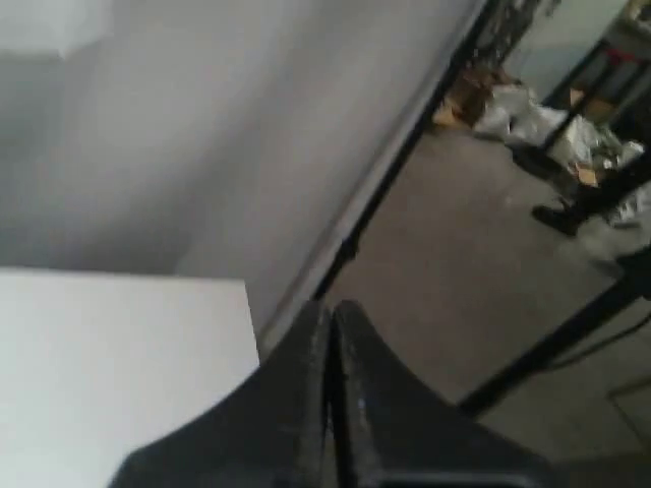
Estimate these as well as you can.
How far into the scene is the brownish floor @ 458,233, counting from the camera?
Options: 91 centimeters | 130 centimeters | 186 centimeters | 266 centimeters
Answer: 266 centimeters
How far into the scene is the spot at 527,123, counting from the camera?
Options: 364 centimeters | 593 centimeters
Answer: 364 centimeters
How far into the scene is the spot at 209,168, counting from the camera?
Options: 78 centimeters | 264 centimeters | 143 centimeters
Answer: 78 centimeters
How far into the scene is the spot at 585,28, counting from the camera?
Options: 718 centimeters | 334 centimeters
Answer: 334 centimeters
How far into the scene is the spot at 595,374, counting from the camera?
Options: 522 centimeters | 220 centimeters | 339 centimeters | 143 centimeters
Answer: 220 centimeters
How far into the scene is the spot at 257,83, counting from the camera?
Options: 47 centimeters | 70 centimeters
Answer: 70 centimeters
